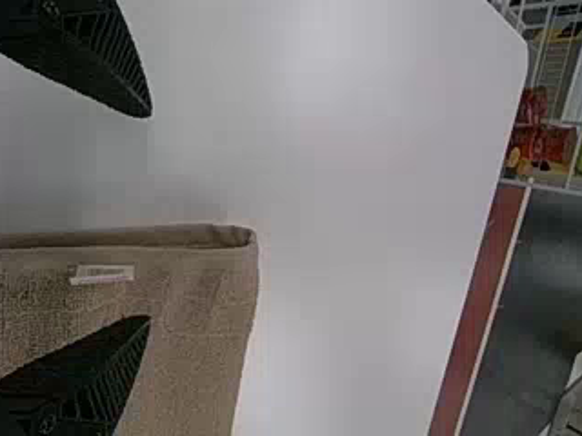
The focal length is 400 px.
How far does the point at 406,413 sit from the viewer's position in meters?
0.522

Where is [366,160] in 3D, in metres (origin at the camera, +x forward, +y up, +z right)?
(0.350, 0.051, 0.068)

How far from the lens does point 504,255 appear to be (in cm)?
292.5

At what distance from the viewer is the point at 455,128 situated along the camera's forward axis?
0.425 meters

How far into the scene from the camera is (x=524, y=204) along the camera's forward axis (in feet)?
9.474

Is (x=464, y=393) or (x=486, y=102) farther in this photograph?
(x=464, y=393)

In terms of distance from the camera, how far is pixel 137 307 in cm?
24.3

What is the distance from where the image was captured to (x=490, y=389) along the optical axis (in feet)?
11.215

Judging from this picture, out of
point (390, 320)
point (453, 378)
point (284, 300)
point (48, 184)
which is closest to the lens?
point (48, 184)

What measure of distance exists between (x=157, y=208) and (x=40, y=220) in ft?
0.199

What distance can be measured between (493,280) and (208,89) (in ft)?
10.460

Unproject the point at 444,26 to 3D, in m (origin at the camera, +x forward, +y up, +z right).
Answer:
(0.368, 0.184, 0.147)

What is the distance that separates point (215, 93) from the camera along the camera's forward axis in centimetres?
24.7

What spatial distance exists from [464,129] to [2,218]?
425 millimetres

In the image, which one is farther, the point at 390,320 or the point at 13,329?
the point at 390,320

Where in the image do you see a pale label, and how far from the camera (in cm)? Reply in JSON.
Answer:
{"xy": [102, 273], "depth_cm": 22.6}

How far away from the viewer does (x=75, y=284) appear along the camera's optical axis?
0.719ft

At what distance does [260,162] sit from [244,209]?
0.117 feet
